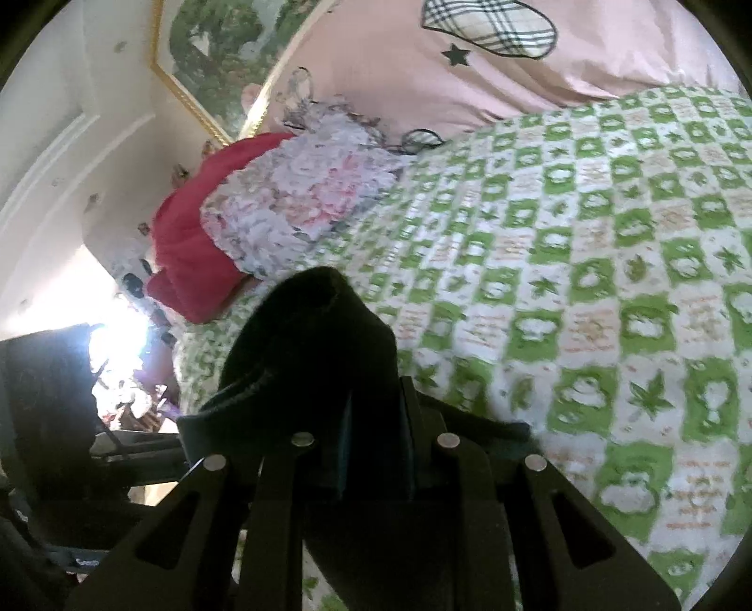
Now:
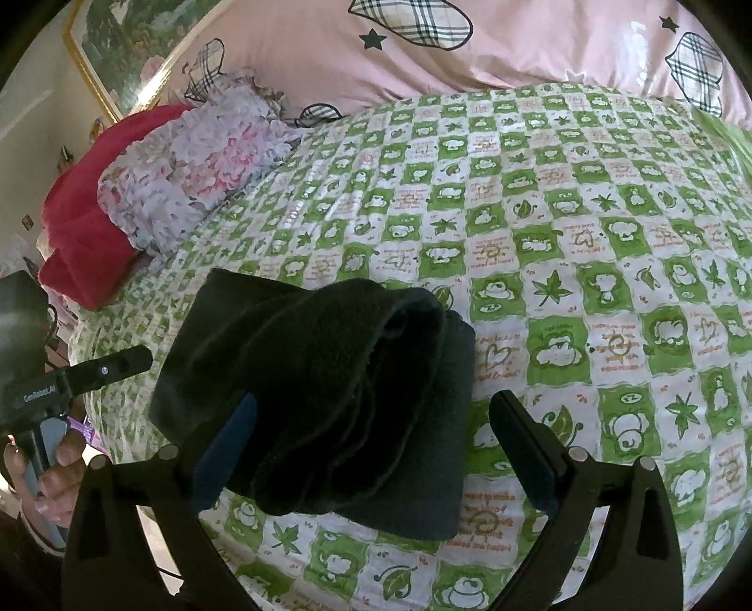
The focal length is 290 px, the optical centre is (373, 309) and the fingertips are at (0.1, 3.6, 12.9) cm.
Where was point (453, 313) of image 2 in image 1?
[519, 422]
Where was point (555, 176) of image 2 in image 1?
[673, 219]
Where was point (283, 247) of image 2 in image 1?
[377, 294]
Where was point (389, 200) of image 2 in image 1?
[488, 248]
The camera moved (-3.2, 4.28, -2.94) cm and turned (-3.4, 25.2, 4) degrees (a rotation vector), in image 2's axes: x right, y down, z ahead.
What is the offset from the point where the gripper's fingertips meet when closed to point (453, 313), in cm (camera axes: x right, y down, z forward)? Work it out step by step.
In image 1: (519, 422)
Lens distortion: too large to triangulate
Estimated depth ≈ 16.5 cm
Right of the camera ≈ 4.7 cm
Down from the camera ≈ 0.2 cm
From the fingertips = (right, down, depth) - fingertips = (4.7, 0.2, 16.5) - (0.1, 3.6, 12.9) = (4.6, -3.4, 3.6) cm
Between the fingers? no
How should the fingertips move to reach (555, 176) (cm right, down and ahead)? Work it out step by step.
In image 1: (673, 219)
Lens distortion: too large to triangulate
Estimated depth ≈ 22.7 cm
Right of the camera ≈ 18.3 cm
Down from the camera ≈ -13.4 cm
From the fingertips = (right, down, depth) - fingertips = (18.3, -13.4, 22.7) - (0.1, 3.6, 12.9) = (18.2, -17.0, 9.8) cm
Between the fingers? no
